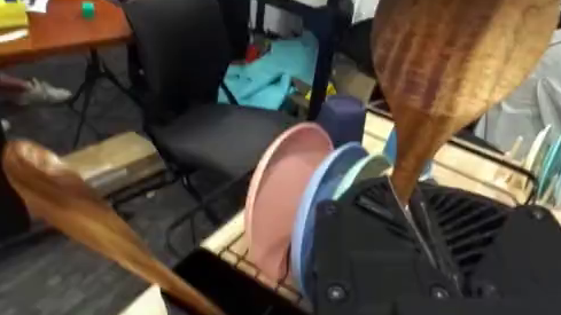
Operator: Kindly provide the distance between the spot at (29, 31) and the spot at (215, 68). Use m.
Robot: 0.6
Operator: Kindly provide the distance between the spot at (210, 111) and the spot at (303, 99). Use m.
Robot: 0.5
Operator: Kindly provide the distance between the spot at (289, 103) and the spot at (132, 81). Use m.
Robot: 1.1
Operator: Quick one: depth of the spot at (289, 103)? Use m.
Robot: 2.0
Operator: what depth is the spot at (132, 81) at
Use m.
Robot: 2.5
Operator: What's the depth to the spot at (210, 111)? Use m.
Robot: 1.6
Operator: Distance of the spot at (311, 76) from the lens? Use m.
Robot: 2.1
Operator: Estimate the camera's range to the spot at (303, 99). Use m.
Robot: 2.0
